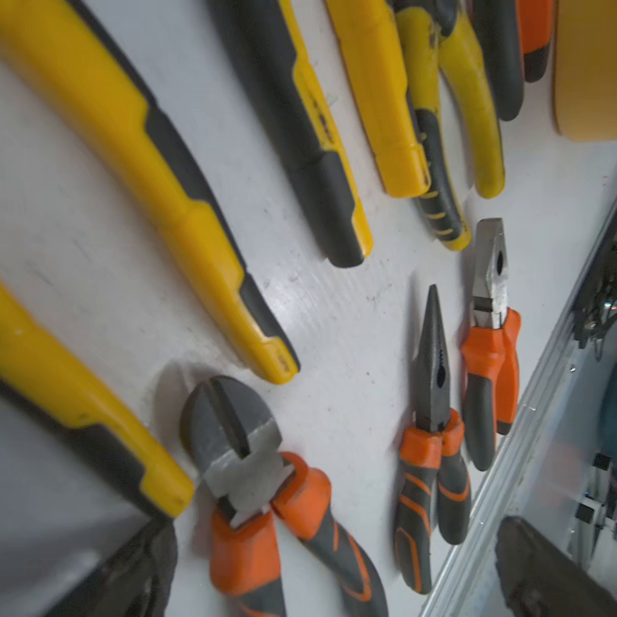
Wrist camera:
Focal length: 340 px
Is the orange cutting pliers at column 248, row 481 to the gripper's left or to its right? left
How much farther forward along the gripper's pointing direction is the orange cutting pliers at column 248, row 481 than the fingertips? 0.9 cm
